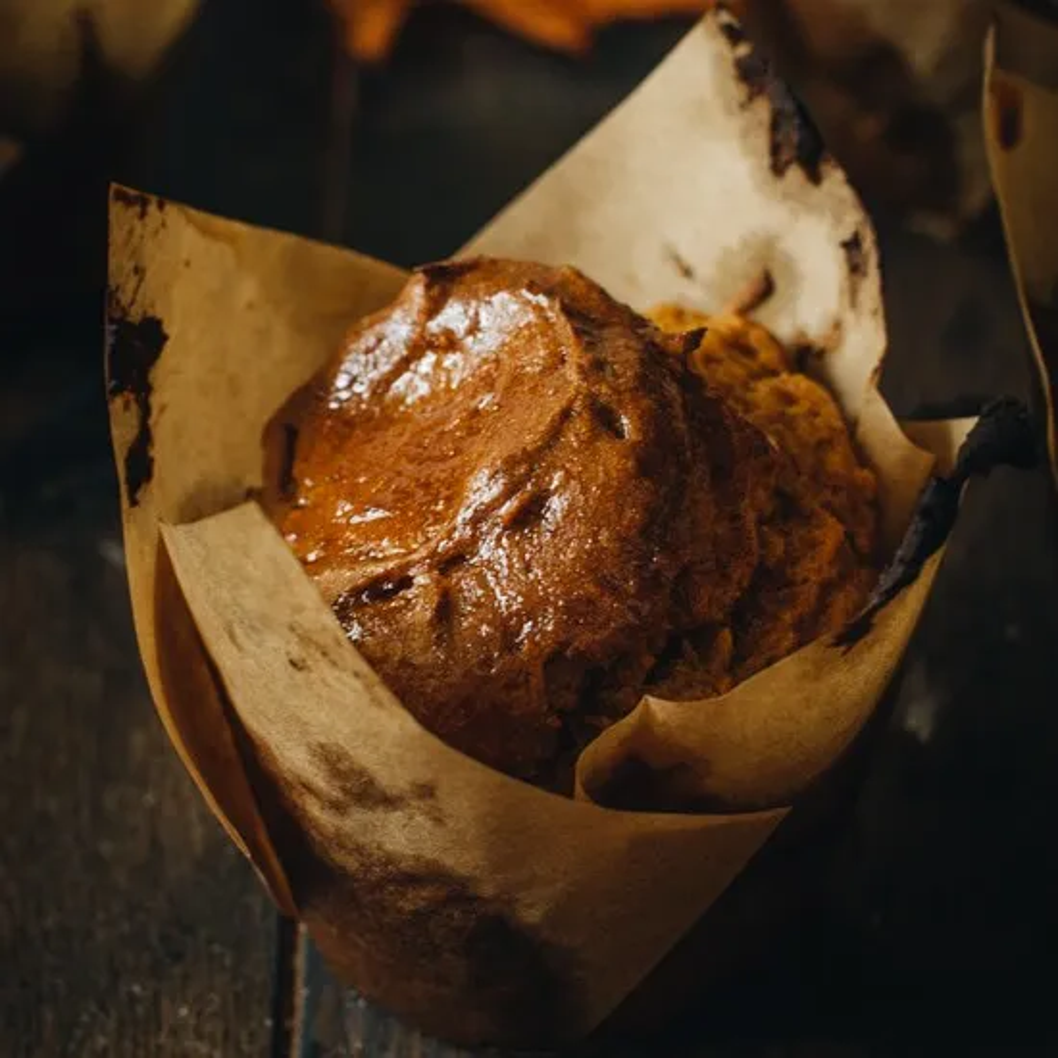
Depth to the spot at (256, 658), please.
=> That's 10.4 in.
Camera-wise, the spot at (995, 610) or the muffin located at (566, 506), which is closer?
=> The muffin located at (566, 506) is closer to the camera.
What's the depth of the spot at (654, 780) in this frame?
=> Close to 10.6 in.
